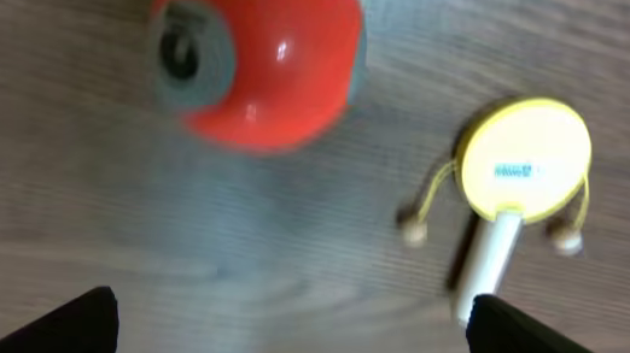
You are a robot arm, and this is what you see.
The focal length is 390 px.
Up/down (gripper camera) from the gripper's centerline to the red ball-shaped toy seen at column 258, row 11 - up
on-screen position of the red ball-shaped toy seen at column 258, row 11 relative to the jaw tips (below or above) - above
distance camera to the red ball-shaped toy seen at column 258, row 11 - 3 inches
